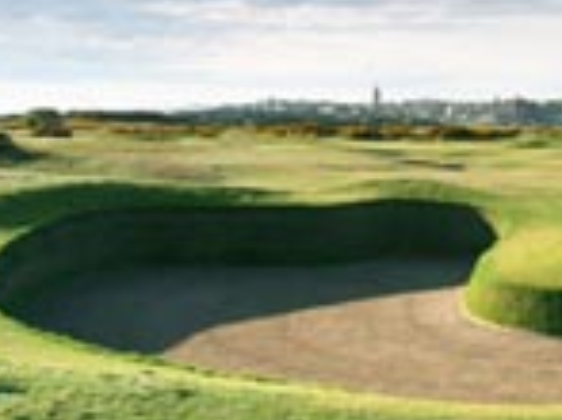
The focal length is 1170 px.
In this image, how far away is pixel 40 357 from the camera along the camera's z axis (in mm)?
18133

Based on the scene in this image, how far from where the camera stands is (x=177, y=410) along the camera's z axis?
1366 centimetres

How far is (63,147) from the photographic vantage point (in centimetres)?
6527

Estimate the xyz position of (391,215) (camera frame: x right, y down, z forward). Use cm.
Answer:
(339, 17, 3460)

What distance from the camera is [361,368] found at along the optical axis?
22.1 metres

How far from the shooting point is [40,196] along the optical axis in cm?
3362

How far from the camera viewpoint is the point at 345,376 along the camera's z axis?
21598mm

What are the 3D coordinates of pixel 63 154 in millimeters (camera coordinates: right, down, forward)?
(-10388, -2741, 60739)

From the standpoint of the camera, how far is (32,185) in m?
34.8

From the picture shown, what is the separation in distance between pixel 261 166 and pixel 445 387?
3385 centimetres

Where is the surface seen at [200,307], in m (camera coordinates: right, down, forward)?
(-1.75, 2.32, 28.56)

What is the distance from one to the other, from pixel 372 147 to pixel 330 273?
1765 inches

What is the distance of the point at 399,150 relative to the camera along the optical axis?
235ft

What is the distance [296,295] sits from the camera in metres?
29.6

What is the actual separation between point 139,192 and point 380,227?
276 inches

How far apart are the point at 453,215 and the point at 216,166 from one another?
20417 millimetres
